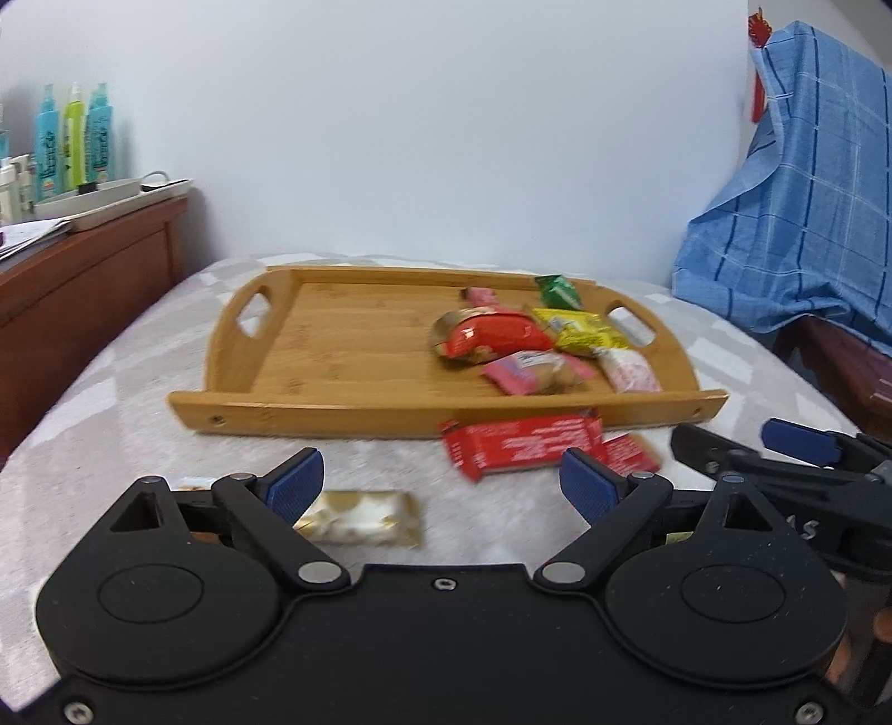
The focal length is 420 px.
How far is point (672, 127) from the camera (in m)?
0.61
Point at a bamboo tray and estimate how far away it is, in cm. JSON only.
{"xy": [339, 358], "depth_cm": 29.7}
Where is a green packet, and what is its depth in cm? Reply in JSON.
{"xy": [558, 293], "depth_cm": 38.4}
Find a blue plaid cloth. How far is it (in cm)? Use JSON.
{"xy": [791, 240], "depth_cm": 58.1}
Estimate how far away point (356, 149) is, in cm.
59.5
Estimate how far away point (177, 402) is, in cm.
20.2
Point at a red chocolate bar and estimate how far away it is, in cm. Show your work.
Pixel: (478, 449)
Endpoints: (522, 419), (526, 468)
Size in pixels = sqrt((526 - 522)^2 + (468 - 419)^2) = 49 px
True size: about 2.7 cm
Depth = focal length * true size / size in pixels = 420 * 2.7 / 49 = 23.1 cm
